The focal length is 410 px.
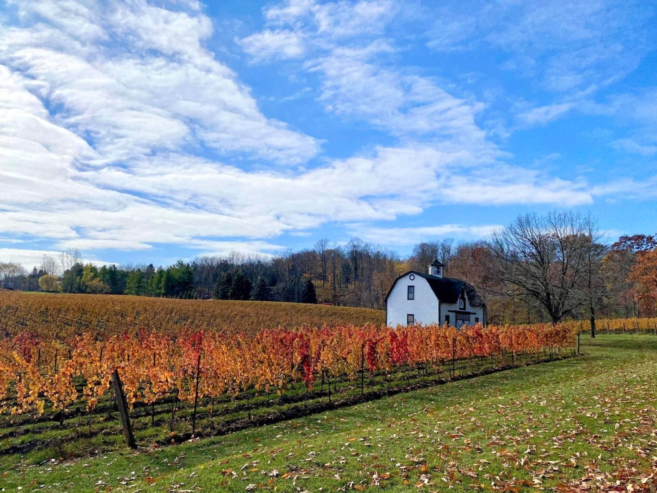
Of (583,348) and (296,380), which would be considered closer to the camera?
(296,380)

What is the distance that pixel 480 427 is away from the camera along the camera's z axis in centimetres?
841

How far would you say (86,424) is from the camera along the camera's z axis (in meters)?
10.5

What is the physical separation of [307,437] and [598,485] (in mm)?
5557

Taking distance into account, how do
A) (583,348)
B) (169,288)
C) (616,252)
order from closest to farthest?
(583,348) < (616,252) < (169,288)

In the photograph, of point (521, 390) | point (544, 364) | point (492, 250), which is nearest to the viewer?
point (521, 390)

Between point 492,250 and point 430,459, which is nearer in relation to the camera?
point 430,459

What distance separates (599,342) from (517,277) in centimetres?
956

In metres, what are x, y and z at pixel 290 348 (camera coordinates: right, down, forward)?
(-1.45, 3.87, 15.68)

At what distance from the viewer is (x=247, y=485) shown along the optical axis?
19.0 ft

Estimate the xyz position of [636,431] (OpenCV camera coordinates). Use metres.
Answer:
(5.74, 3.44, 7.69)

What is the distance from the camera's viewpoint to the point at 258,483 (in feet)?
19.3

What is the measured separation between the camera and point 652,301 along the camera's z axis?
5359 centimetres

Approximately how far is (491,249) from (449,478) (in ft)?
116

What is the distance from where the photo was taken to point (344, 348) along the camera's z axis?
17734 millimetres

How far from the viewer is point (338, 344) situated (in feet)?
59.8

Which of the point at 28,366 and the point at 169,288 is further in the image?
the point at 169,288

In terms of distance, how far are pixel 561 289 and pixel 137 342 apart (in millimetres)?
29937

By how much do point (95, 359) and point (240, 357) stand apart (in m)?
4.21

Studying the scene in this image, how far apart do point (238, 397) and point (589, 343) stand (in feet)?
105

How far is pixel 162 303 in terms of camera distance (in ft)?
139

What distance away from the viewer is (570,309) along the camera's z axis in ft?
105

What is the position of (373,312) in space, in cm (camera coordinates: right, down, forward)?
(604, 893, 5550)
